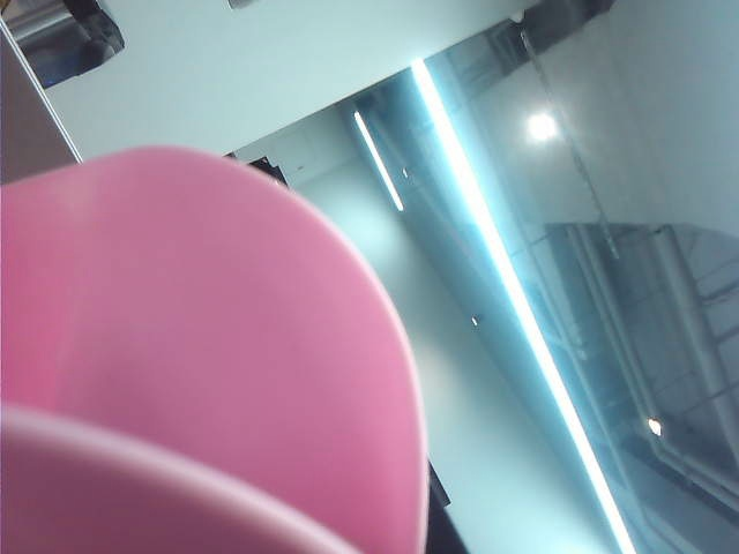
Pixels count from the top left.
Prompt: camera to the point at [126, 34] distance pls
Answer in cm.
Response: The camera is 186.3 cm from the point at [126, 34].

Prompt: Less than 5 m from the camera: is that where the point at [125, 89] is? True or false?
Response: true

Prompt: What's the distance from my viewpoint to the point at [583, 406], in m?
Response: 4.237 m.

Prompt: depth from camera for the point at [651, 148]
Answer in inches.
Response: About 96.7 in.

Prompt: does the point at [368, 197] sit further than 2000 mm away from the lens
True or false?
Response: true

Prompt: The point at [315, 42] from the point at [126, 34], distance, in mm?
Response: About 698 mm, straight-line.

